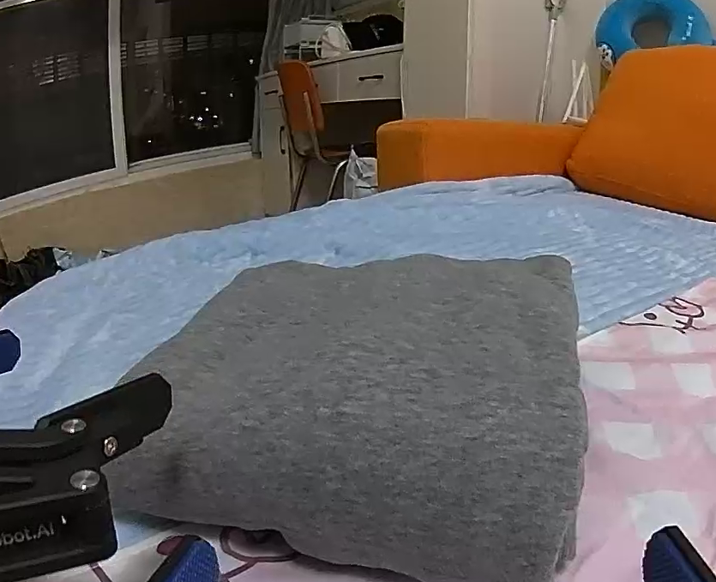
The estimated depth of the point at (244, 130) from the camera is 256 cm.
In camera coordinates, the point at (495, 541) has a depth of 16 cm.
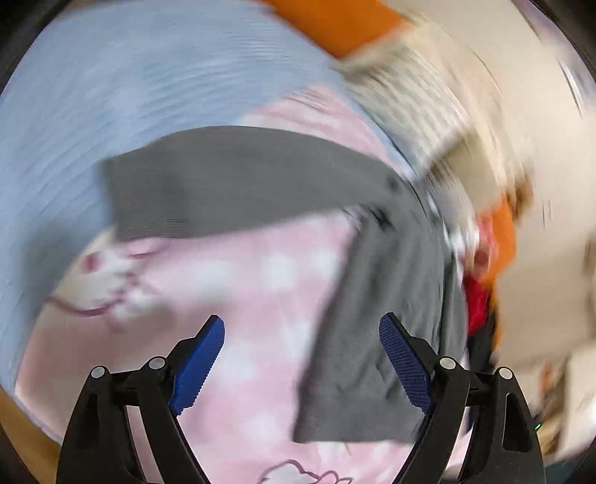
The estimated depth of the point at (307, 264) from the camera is 24 cm.
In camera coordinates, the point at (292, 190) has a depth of 25 cm.
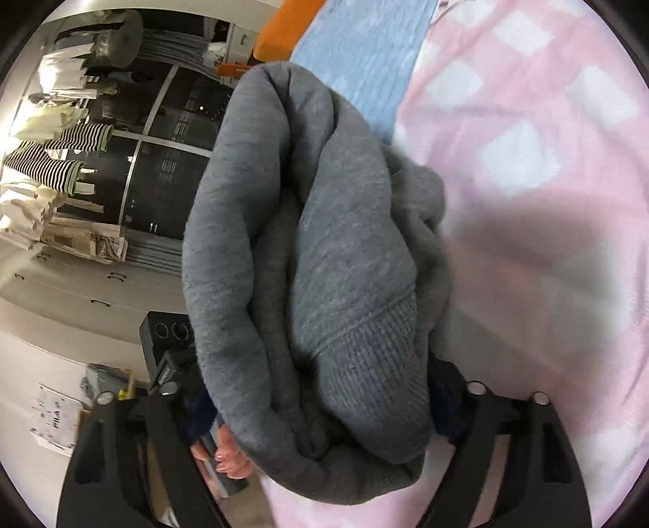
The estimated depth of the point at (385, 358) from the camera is 7 cm.
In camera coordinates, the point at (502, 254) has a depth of 8 cm.
